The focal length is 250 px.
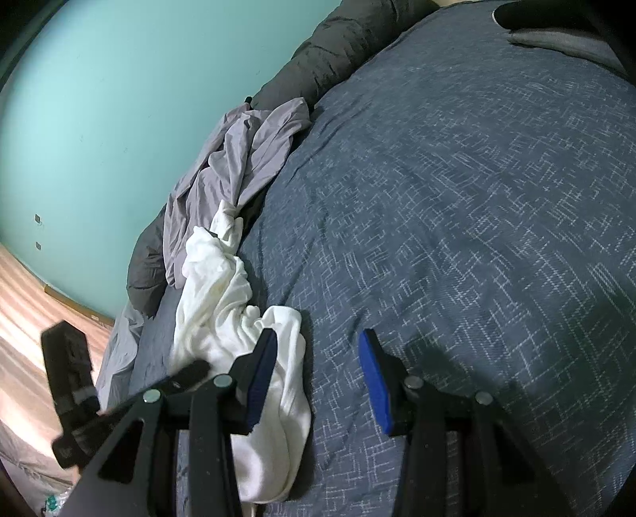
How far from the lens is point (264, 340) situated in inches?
4.27

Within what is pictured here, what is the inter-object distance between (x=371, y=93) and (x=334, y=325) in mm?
415

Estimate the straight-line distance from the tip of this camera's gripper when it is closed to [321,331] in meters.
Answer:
0.063

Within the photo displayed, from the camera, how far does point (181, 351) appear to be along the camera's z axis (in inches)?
8.37

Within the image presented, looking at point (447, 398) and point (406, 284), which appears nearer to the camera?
point (447, 398)

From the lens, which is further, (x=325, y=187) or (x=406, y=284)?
(x=325, y=187)

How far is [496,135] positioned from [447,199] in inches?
3.11

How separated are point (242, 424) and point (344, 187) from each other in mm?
257

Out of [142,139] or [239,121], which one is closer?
[239,121]

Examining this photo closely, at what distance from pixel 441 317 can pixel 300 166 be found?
0.362 metres

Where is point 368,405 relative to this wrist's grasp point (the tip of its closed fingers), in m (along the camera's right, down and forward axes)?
(0.030, 0.046, 0.004)

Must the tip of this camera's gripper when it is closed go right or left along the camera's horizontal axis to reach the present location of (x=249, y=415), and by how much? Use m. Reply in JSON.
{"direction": "left", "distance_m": 0.024}

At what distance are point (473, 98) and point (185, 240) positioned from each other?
0.636 meters

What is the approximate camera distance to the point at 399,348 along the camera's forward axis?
0.141 m

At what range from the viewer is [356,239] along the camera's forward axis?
0.214 metres

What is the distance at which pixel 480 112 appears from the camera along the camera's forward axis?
152mm

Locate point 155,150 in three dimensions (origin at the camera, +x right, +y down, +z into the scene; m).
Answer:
(-0.716, -0.537, 0.791)

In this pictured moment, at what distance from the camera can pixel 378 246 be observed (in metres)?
0.191

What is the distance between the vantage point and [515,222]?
0.356 feet

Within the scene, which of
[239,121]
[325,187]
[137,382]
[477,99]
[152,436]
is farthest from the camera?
[137,382]

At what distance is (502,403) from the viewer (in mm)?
77

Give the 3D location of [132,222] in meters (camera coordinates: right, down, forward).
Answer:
(-0.964, -0.258, 0.978)

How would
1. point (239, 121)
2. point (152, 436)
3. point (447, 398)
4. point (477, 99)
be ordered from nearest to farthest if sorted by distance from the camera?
point (152, 436), point (447, 398), point (477, 99), point (239, 121)

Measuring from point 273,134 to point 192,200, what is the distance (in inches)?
10.63

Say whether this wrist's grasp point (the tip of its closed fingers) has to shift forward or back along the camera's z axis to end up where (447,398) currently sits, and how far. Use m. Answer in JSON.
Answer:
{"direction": "back", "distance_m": 0.060}

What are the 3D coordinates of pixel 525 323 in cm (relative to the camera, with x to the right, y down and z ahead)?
(9.9, 2.4, 8.4)

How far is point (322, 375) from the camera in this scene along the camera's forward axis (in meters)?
0.172
